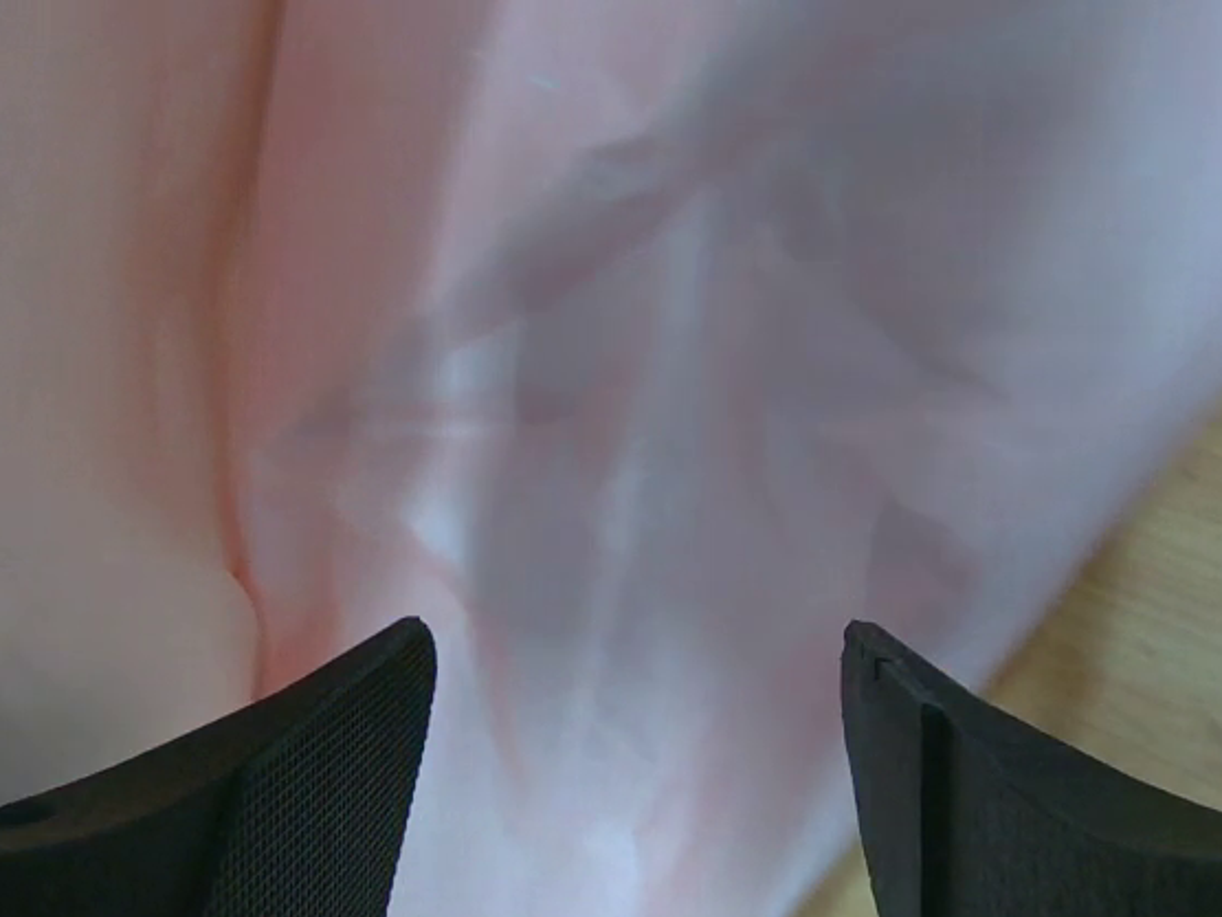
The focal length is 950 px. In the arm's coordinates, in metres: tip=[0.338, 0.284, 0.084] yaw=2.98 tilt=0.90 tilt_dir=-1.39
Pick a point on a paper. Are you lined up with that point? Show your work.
Paper: at (640, 335)
Where the gripper would land if it went straight down: (760, 602)
Gap right in the picture ≈ -0.027 m
Gap up in the picture ≈ 0.057 m
Picture right, in the arm's axes = (cos(yaw), sin(yaw)) = (cos(2.98), sin(2.98)) = (-0.987, 0.161)
Picture up, in the arm's axes = (-sin(yaw), cos(yaw)) = (-0.161, -0.987)
Move = gap right × picture right + gap up × picture up = -0.027 × (-0.987, 0.161) + 0.057 × (-0.161, -0.987) = (0.017, -0.061) m
New position = tip + move = (0.338, 0.284) + (0.017, -0.061) = (0.355, 0.223) m
Length of the move = √(0.017² + (-0.061)²) = 0.063 m
Lined up (within 0.02 m)? 0.063 ≥ 0.02, so no
